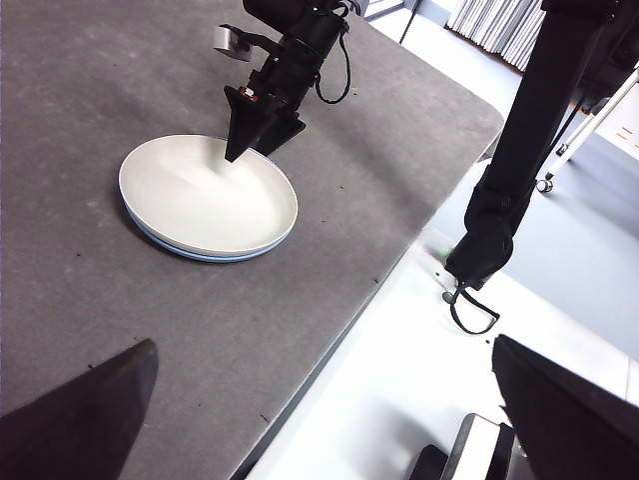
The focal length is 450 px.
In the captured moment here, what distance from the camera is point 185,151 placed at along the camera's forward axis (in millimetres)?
576

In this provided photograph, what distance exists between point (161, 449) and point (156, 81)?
51.9 centimetres

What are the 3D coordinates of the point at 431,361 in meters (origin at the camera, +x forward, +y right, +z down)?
(0.518, 0.119, 0.138)

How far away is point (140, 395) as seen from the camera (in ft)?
0.366

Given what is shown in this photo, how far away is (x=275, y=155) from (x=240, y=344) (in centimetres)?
30.7

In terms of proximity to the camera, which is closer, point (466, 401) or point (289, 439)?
point (289, 439)

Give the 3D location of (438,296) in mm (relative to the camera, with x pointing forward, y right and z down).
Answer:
(584, 144, 72)

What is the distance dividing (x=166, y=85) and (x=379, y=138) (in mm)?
348

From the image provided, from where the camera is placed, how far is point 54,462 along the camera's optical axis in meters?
0.083

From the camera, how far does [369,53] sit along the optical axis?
96.2cm

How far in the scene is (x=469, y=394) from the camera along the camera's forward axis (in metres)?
0.507

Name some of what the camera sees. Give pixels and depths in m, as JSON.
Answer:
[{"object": "desk", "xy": [99, 80], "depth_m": 0.634}]

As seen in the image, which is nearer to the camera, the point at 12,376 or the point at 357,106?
the point at 12,376

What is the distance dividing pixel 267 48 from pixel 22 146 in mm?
302

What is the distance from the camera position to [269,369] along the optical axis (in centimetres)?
44.9

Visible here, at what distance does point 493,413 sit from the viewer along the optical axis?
50.2 centimetres

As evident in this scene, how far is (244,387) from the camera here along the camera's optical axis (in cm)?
42.9

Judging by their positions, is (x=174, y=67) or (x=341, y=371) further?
(x=174, y=67)
